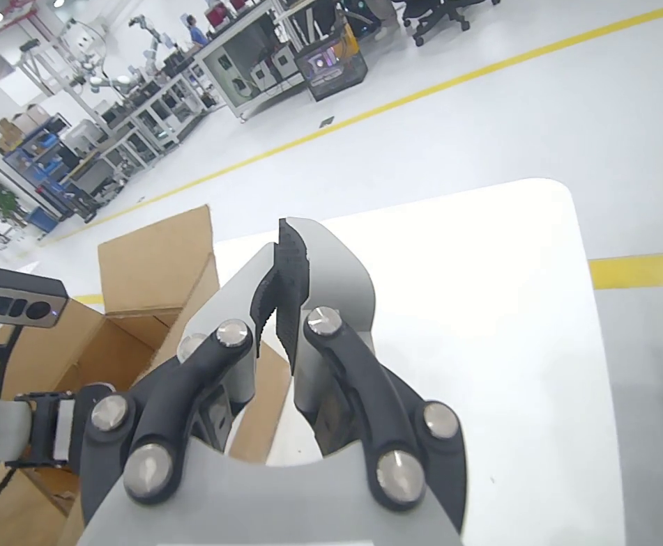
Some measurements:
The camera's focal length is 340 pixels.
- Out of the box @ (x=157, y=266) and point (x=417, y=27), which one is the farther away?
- point (x=417, y=27)
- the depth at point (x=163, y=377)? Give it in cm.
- about 6.9 cm
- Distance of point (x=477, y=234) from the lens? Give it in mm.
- about 471 mm
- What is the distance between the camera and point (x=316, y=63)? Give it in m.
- about 2.664 m
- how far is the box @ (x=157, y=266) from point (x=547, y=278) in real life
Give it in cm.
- about 48.0 cm
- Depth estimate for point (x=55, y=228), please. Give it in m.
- about 4.398 m
